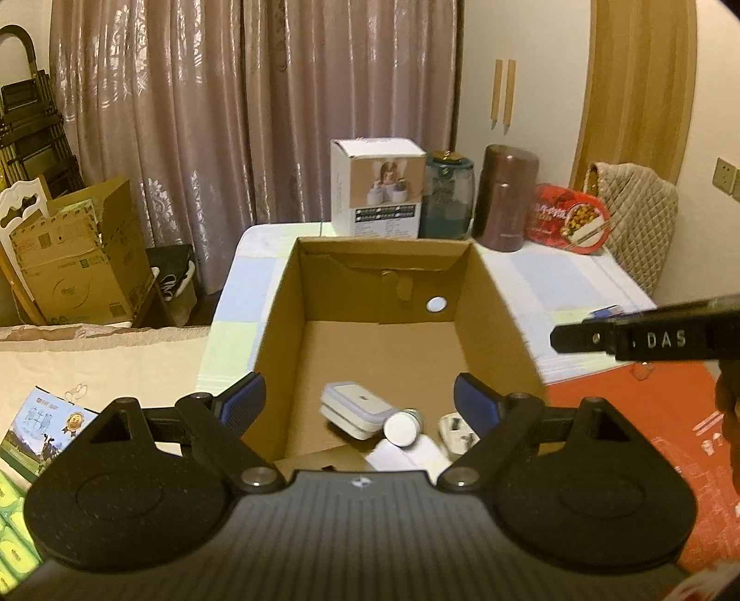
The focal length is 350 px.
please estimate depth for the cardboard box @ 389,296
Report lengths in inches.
approximately 17 in

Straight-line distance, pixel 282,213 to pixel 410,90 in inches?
approximately 31 in

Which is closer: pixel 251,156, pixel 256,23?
pixel 256,23

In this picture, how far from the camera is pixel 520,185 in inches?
approximately 22 in

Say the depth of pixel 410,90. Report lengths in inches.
approximately 50 in

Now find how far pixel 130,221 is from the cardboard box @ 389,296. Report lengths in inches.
approximately 38 in

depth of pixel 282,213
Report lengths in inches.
approximately 58 in

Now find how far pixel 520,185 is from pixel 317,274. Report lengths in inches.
approximately 16 in

